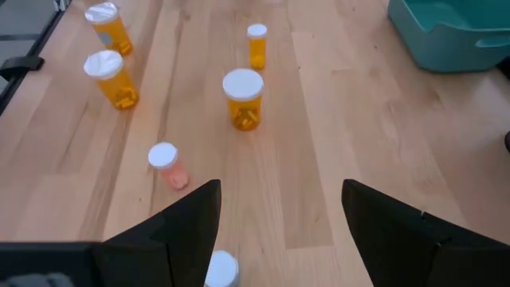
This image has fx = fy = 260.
Q: Identify whether the small bottle at pixel column 163, row 155 is left or right of the gripper in the image.
A: Left.
Q: What's the lateral misalignment of the blue bin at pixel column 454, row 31 relative to the jaws?
A: Right by 238 millimeters.
Q: What distance along the pointing axis separates the jaws from the blue bin?
A: About 255 millimeters.
Q: How far ahead of your fingertips is the small bottle at pixel column 163, row 155, counting only the way the gripper faces?
A: About 128 millimeters.
Q: How should the TCP move vertically in its camera image, up or down, to point straight at the blue bin?
A: Up.
